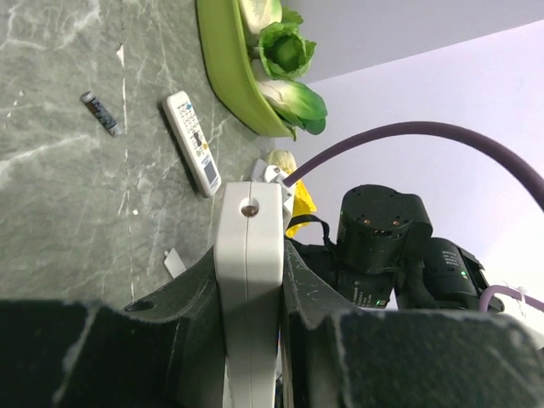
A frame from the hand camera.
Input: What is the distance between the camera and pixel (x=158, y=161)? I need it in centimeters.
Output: The depth of pixel (x=158, y=161) is 36.4 cm.
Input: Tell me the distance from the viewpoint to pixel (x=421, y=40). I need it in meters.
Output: Along the camera's viewing axis, pixel (x=421, y=40) is 0.846 m out.
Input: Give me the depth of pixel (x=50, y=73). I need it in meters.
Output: Along the camera's viewing axis, pixel (x=50, y=73) is 0.248 m out.
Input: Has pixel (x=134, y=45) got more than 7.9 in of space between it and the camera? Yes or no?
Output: yes
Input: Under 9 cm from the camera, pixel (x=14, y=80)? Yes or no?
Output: no
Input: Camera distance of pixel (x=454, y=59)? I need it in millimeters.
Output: In this image, the depth of pixel (x=454, y=59) is roughly 862 mm.
